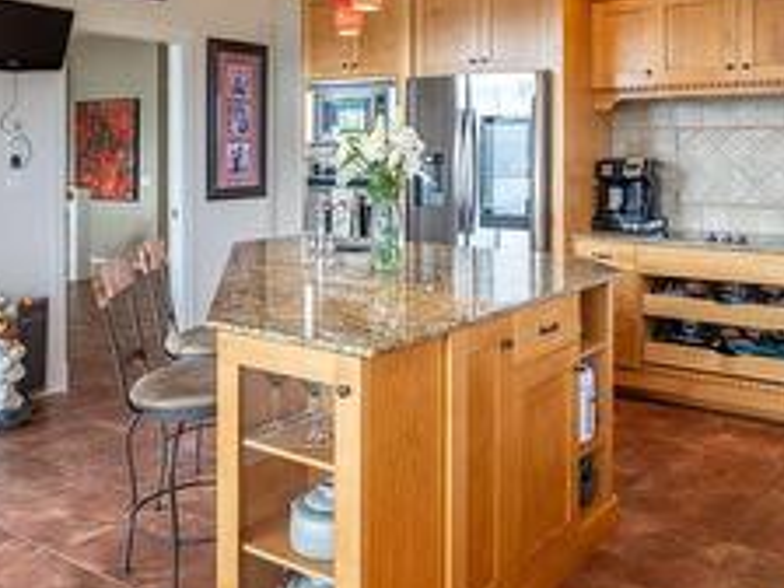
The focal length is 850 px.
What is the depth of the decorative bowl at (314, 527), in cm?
200.0
